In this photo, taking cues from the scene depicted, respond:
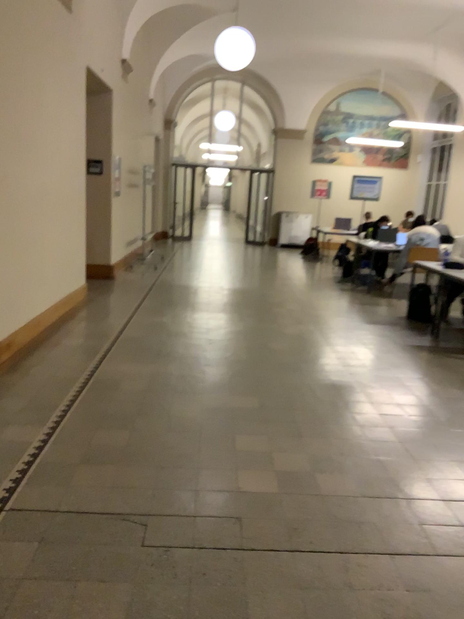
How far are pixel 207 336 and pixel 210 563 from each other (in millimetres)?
2995

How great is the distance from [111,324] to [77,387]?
1.55m

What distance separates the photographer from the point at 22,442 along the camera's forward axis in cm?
273

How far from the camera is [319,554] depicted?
204 cm

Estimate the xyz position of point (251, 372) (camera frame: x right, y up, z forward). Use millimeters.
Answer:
(158, -544, 4043)

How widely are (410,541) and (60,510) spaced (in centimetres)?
147

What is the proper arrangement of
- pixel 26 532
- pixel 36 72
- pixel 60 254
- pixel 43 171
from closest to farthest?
pixel 26 532 → pixel 36 72 → pixel 43 171 → pixel 60 254

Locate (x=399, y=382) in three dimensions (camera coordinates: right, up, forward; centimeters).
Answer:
(131, -62, 406)

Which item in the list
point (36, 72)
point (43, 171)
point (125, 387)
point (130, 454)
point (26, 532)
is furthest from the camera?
point (43, 171)

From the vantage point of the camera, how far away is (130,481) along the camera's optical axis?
2445 mm

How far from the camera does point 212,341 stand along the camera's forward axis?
4746 millimetres

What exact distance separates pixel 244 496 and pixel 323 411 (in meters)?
1.17

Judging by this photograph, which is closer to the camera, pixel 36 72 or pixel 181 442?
pixel 181 442

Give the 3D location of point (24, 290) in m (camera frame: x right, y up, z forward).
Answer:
(-1.63, 0.10, 4.09)

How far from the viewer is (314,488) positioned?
8.19 ft

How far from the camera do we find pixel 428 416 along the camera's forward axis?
11.3 ft

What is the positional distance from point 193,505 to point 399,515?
3.02 feet

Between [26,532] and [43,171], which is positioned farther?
[43,171]

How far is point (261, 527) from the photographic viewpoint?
7.17 ft

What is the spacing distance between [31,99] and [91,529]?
322 cm

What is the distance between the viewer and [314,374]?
4086 mm

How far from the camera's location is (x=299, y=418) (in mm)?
3277

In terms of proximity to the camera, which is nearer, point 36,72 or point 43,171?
point 36,72
